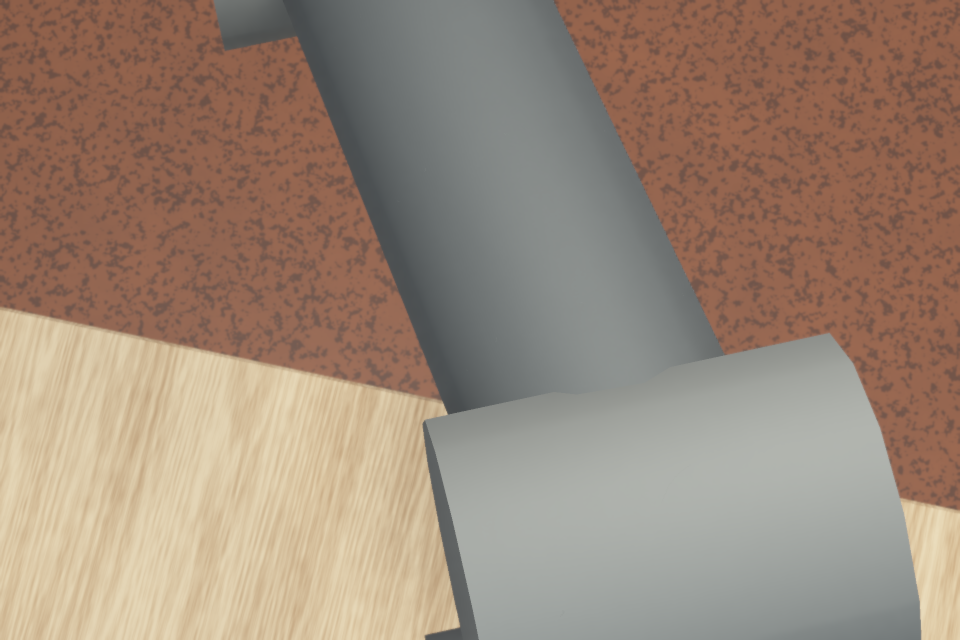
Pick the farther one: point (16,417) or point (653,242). point (16,417)
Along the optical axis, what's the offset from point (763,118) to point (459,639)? -0.970 metres
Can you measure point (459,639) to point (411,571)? 0.152 metres
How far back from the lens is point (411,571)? 1.112 metres
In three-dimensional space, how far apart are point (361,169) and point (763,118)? 1.310 metres
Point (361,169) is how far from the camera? 0.649 metres
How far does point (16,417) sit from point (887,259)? 0.921 metres
